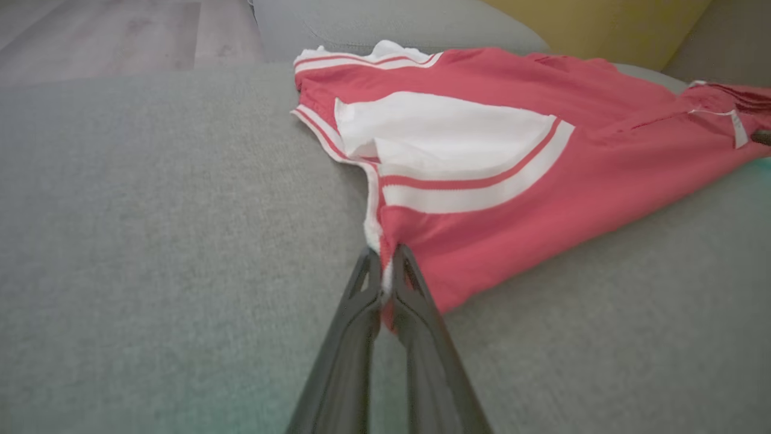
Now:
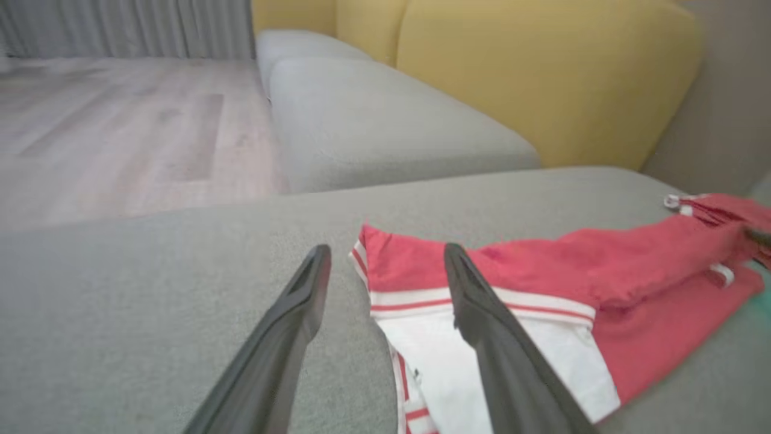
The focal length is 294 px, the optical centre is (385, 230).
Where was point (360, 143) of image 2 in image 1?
[358, 23]
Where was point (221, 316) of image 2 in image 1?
[209, 137]
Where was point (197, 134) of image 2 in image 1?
[174, 43]
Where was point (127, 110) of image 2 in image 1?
[93, 19]
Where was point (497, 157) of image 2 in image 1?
[510, 51]
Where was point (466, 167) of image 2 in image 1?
hidden
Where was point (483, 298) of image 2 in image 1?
on the gripper
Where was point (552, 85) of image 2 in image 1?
out of view
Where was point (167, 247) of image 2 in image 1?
[143, 86]
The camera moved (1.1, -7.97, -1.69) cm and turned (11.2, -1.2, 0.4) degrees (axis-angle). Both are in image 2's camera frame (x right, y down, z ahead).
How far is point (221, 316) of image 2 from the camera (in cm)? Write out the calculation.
Match in image 1: (209, 137)
Lens distortion: small
With the camera's turn undone = (209, 137) rotated by (-11.2, 1.2, -0.4) degrees = (224, 199)
Disparity in y = 199 - 316 = -117 px
Pixels from centre = 199 - 230 = -31 px
Depth = (focal length * move down - pixels from centre * move ahead) / disparity = (294 * (-7.97) - (-31) * (-1.69)) / (-117) = (-2343.18 - 52.39) / (-117) = -2395.57 / (-117) = 20.5 cm
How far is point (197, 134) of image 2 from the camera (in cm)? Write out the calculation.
Match in image 1: (174, 43)
Lens distortion: too large to triangulate
Estimated depth: about 133.8 cm
